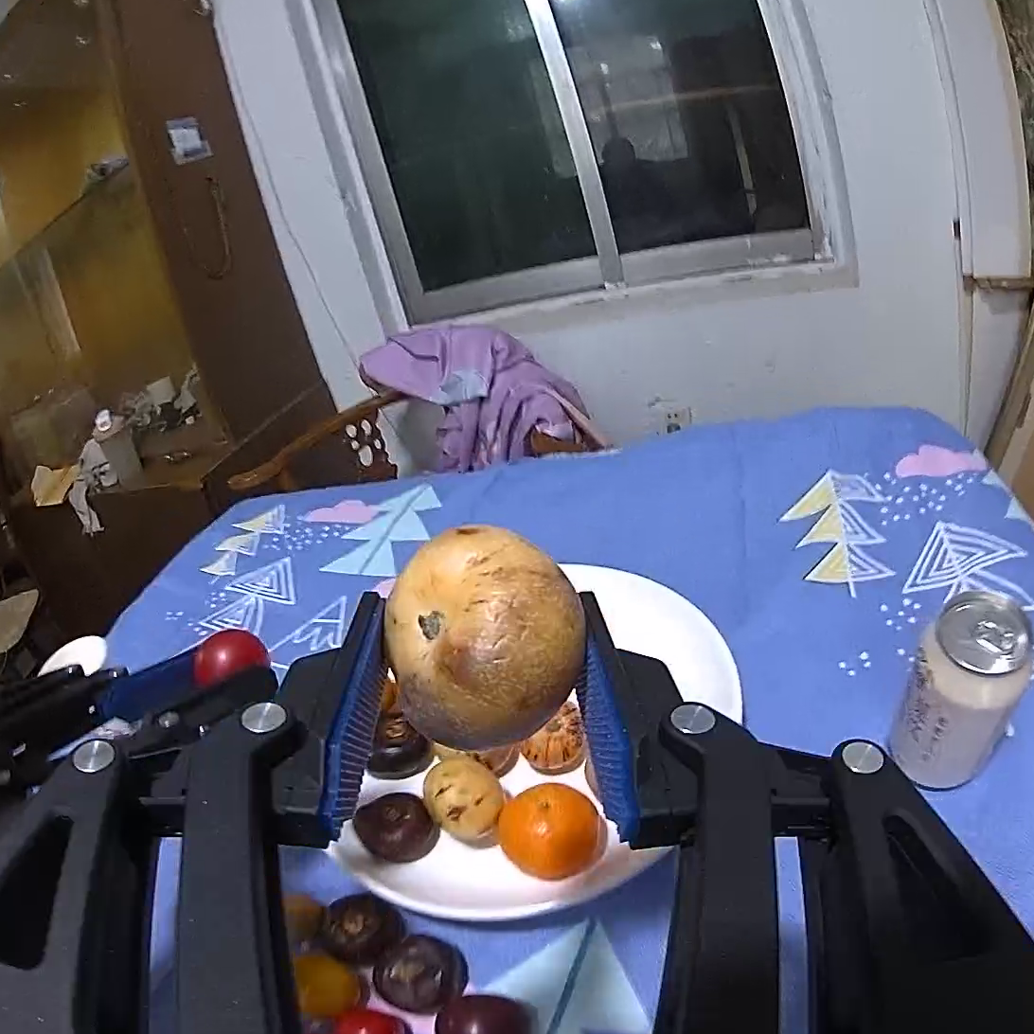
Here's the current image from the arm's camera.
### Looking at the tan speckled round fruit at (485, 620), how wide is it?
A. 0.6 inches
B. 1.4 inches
B. 1.4 inches

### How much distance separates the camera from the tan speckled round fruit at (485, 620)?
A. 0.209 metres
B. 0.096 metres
B. 0.096 metres

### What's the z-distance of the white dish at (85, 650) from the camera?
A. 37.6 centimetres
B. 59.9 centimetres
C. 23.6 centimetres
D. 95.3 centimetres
A. 37.6 centimetres

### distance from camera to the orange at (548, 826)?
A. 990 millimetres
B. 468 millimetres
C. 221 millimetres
C. 221 millimetres

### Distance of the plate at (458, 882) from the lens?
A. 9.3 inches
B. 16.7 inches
A. 9.3 inches

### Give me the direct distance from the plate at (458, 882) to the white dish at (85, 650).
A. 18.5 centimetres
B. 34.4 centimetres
B. 34.4 centimetres

